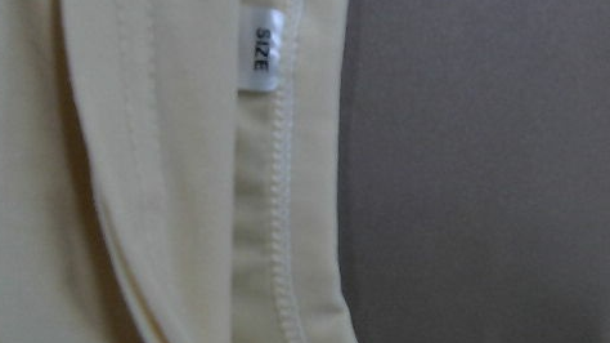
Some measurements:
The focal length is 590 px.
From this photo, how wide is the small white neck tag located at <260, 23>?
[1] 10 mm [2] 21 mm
[1]
